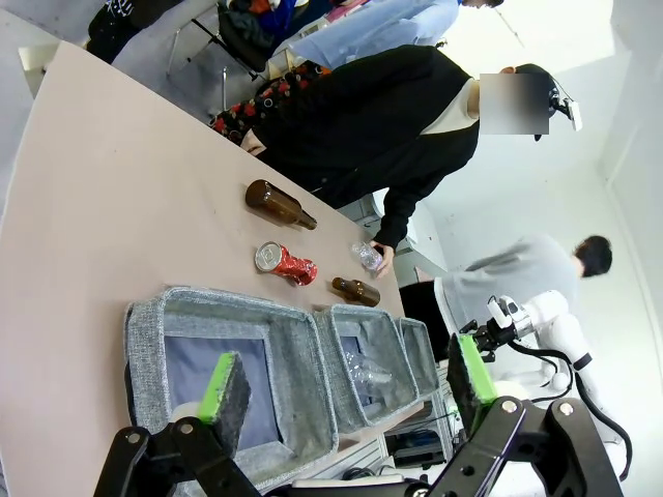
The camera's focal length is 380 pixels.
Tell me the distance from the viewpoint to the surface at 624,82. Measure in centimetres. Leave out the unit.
228.1
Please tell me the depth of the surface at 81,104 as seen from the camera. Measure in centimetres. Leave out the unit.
37.7
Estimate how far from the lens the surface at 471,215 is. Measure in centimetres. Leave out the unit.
360.8
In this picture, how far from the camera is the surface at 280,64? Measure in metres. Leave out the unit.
2.348
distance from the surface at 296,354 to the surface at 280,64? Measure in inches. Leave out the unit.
91.5
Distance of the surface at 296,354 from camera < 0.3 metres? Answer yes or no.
No
